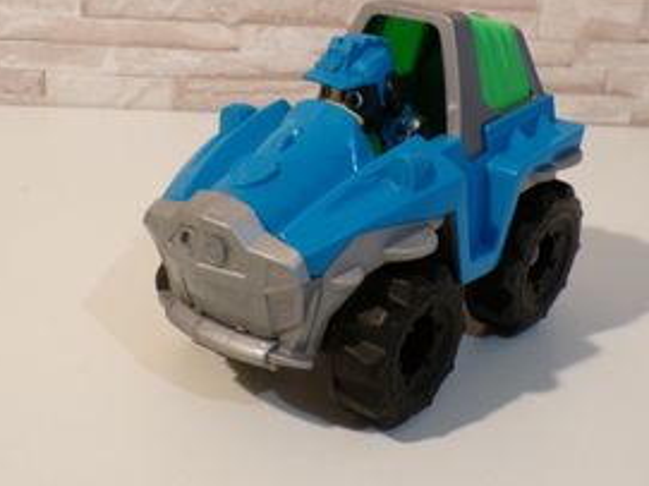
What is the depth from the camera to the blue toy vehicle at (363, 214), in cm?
35.9
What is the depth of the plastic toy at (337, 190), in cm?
35.9
